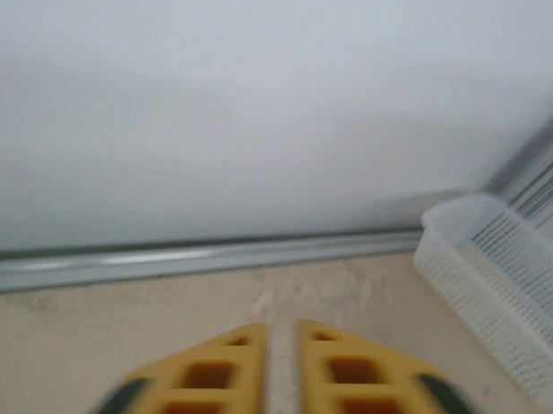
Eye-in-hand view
Prompt: In terms of distance from the camera, does the surface at (29,98) exceed the surface at (23,212)?
Response: no

Prompt: Along the viewing direction, how far away is the surface at (460,124)?
Response: 22.9 inches.

Prompt: I want to know how far the surface at (286,259) is from the camera.
Response: Somewhere near 22.1 inches.

Prompt: How far does the surface at (29,98) sit from the surface at (130,207)?
Response: Roughly 7.5 inches in a straight line.

Prompt: what is distance of the surface at (289,409) to the camera
Response: Approximately 15.9 inches.

Prompt: How far away from the viewer does the surface at (23,268) sit?
Response: Somewhere near 16.5 inches.

Prompt: In this image, is the surface at (130,207) over 9 inches away from the camera?
Response: yes

Prompt: The surface at (23,212) is how far from the surface at (23,268)?
Response: Somewhere around 3.0 inches.

